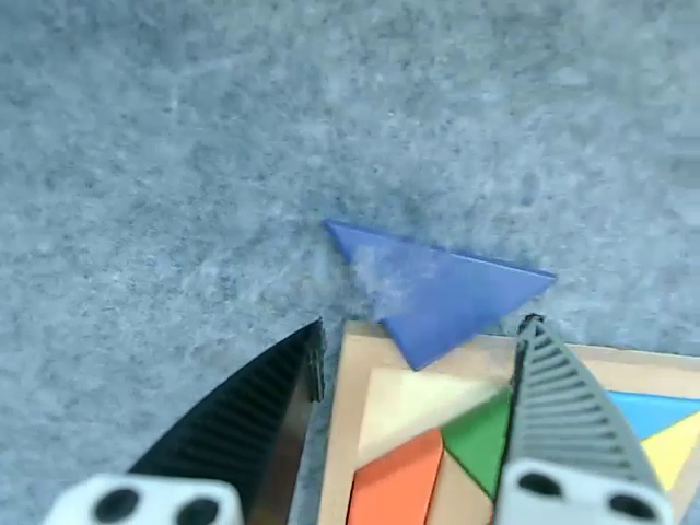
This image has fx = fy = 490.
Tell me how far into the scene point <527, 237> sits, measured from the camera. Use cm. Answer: 13.6 cm
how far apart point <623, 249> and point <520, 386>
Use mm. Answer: 63 mm
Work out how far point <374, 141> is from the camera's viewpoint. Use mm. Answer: 127 mm
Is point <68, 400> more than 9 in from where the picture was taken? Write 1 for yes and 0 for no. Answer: 0
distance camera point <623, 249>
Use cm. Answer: 13.7 cm
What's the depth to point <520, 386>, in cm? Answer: 9.9 cm
